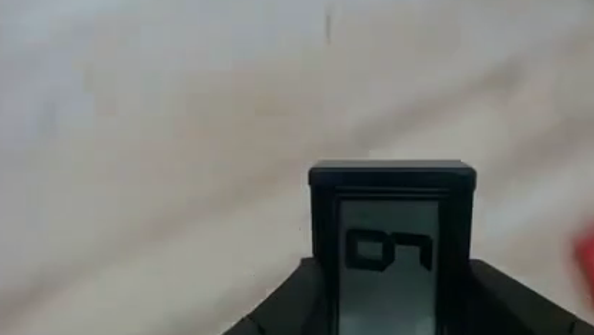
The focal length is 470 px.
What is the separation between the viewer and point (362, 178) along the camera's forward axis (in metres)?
0.094

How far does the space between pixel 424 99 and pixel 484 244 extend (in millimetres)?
91

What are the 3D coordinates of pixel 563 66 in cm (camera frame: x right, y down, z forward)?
(14.6, -5.6, 24.3)

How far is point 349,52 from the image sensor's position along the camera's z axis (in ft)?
0.728

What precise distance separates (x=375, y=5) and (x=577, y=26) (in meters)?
0.117

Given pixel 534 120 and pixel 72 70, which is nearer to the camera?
pixel 72 70

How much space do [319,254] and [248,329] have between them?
30mm

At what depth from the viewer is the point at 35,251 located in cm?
21.3

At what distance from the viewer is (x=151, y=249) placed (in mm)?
222

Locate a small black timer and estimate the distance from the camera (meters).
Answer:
(391,284), 0.095 meters

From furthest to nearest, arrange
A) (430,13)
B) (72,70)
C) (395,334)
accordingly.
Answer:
(430,13), (72,70), (395,334)

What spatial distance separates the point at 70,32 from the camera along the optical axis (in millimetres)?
202

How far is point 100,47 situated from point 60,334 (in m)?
0.130

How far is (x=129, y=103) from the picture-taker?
0.688ft

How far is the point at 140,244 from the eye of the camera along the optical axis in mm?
220

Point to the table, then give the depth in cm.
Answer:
[103, 148], 21.1 cm

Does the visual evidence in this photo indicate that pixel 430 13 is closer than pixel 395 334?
No

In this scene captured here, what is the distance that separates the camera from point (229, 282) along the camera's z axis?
0.231m

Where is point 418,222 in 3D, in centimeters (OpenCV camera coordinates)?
(2.5, 1.1, 9.2)
